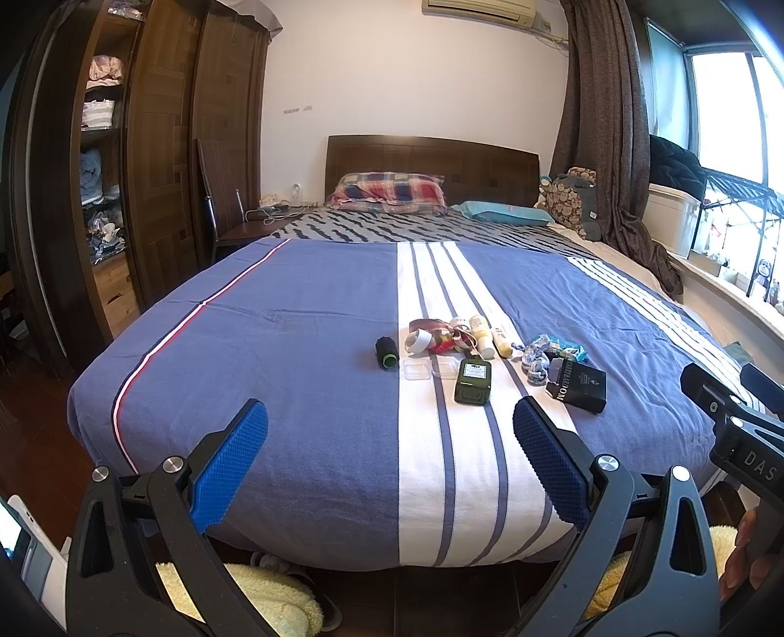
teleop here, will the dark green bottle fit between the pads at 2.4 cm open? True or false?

false

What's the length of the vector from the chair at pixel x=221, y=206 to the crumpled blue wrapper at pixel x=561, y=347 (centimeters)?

174.9

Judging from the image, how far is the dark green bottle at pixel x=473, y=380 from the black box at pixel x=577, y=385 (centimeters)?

13.9

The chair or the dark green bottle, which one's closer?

dark green bottle

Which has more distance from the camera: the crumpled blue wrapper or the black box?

crumpled blue wrapper

